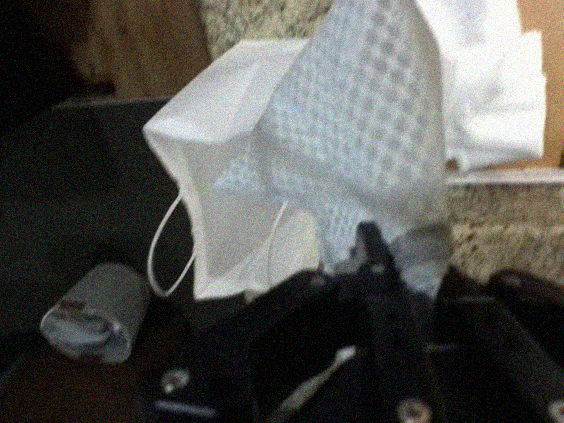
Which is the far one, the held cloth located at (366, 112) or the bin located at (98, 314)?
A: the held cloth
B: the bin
B
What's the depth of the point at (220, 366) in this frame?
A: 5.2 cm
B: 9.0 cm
B
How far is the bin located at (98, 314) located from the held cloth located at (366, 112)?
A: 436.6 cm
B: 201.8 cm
B
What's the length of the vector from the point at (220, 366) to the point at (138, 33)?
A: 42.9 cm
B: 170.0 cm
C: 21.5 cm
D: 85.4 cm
B
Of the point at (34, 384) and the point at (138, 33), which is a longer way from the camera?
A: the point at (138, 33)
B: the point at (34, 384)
B
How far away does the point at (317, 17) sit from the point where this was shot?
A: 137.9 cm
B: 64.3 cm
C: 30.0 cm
B
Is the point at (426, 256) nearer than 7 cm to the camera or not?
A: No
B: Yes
A
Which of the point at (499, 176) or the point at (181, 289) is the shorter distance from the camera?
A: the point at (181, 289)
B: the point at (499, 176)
B
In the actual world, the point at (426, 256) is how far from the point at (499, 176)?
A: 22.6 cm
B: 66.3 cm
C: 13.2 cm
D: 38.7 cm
B
